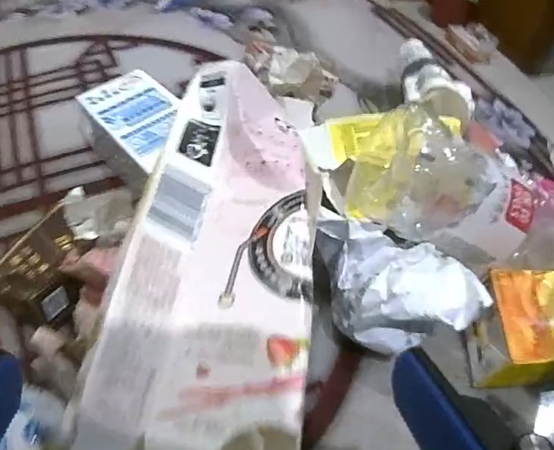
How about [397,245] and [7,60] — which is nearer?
[397,245]

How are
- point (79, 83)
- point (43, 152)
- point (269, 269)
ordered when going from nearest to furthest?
point (269, 269)
point (43, 152)
point (79, 83)

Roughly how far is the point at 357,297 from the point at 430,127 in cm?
8.6

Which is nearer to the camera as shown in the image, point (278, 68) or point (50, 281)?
point (50, 281)

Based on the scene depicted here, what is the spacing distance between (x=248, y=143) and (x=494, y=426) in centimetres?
13.0

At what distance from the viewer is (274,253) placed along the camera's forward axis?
0.15 m

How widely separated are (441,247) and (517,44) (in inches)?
97.10

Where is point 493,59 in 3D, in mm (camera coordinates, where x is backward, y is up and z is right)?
(-2154, 879, 1206)

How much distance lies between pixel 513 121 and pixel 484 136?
13.9 cm

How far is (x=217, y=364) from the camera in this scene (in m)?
0.13

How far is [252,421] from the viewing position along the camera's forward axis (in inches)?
4.65

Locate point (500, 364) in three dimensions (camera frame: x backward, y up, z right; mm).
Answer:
(-201, -69, 115)

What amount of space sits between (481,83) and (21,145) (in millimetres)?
431

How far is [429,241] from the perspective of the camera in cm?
21.3

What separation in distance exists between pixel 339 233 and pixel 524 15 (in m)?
2.46

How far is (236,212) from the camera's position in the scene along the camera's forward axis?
162 millimetres

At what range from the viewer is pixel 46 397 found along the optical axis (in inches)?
6.26

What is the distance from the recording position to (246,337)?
134 mm

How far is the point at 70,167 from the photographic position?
0.897 ft

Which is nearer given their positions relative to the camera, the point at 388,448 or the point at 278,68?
the point at 388,448

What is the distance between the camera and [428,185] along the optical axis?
0.20 meters

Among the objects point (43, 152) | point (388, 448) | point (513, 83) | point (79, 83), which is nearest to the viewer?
point (388, 448)

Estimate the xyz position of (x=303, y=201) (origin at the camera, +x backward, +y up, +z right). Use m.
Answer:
(-0.159, 0.008, 0.009)
